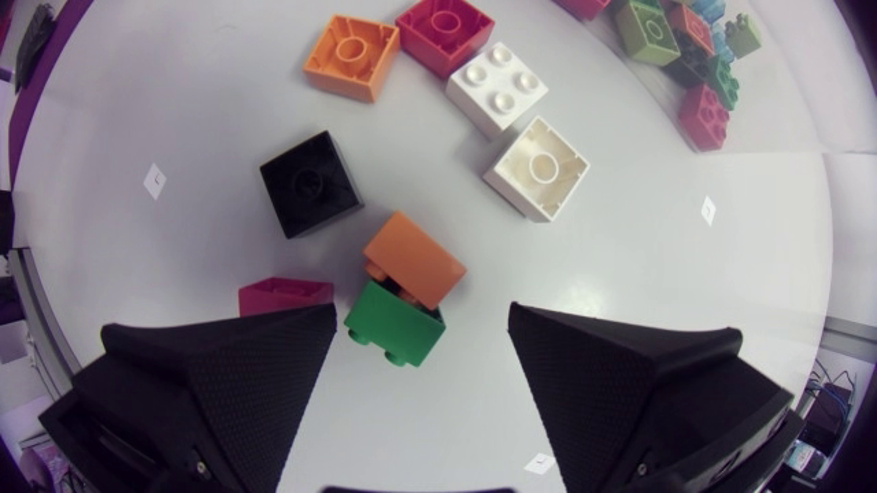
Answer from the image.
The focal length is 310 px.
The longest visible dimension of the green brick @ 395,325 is 31 millimeters.
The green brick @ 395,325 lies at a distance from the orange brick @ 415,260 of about 23 millimeters.
